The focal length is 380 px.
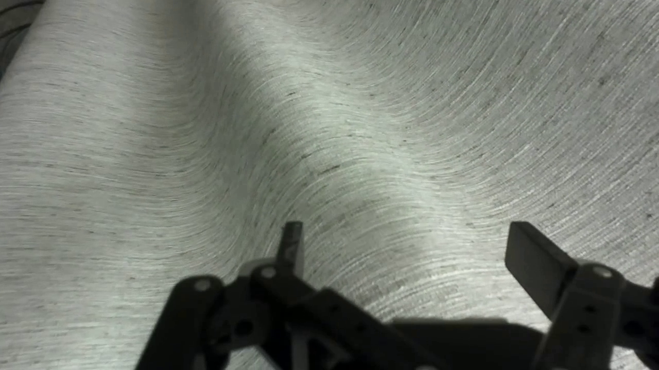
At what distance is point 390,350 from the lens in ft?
0.247

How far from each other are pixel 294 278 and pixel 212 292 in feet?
0.077

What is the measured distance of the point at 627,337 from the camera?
0.114 m

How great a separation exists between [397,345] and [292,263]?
55mm

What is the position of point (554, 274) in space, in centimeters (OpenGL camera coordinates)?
(7.5, -3.0, -12.6)

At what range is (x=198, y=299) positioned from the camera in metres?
0.101

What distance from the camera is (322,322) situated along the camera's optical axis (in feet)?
0.284

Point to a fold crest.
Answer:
(355, 133)

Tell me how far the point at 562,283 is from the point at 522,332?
0.042 m

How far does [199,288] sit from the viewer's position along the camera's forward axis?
105 millimetres

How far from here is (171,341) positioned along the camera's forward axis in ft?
0.284

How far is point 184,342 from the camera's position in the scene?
0.086 meters

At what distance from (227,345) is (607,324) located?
0.098 metres

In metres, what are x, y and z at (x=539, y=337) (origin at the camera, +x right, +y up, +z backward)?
(0.050, -0.036, -0.090)

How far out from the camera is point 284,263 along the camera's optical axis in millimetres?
123

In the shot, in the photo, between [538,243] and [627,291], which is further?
[538,243]

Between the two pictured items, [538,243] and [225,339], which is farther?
[538,243]
